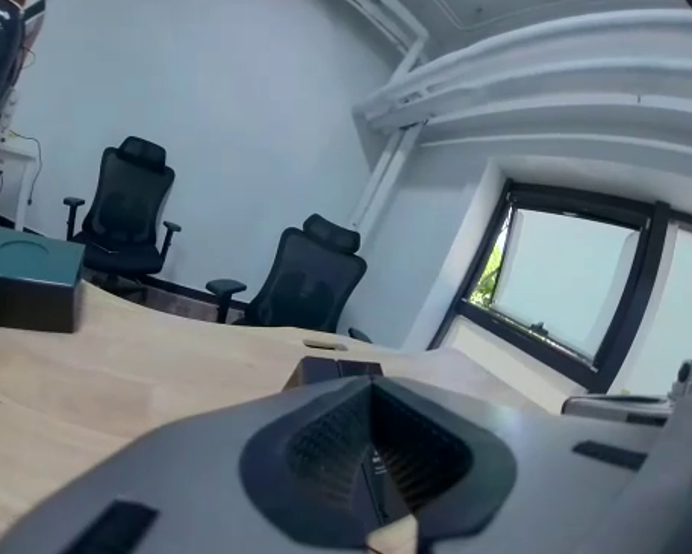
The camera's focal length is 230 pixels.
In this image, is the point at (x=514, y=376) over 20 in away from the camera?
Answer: yes
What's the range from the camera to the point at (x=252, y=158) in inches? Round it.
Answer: 58 in
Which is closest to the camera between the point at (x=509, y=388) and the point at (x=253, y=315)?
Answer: the point at (x=509, y=388)
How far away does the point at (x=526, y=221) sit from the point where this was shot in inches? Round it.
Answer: 46 in
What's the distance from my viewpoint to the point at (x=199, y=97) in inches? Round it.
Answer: 45 in
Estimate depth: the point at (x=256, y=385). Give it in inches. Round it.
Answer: 12 in
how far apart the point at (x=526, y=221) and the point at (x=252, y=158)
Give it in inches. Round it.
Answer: 75 in
